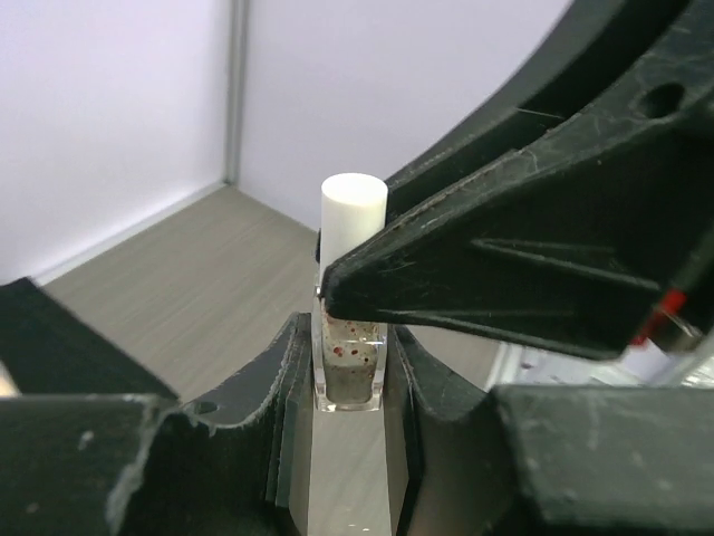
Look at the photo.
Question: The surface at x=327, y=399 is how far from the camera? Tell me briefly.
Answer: The depth of the surface at x=327, y=399 is 13.1 cm.

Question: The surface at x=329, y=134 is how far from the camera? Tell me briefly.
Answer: The depth of the surface at x=329, y=134 is 87.8 cm.

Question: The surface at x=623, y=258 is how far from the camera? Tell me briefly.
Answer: The depth of the surface at x=623, y=258 is 9.7 cm.

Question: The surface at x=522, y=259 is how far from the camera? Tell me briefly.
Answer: The depth of the surface at x=522, y=259 is 9.3 cm.

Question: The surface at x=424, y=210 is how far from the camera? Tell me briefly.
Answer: The depth of the surface at x=424, y=210 is 9.7 cm.

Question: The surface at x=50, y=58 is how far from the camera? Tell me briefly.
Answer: The depth of the surface at x=50, y=58 is 59.2 cm.

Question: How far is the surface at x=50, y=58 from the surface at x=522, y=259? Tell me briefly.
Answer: The 3D distance between the surface at x=50, y=58 and the surface at x=522, y=259 comes to 73.3 cm.

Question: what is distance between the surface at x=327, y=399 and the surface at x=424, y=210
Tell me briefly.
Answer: Going straight from the surface at x=327, y=399 to the surface at x=424, y=210 covers 6.6 cm.

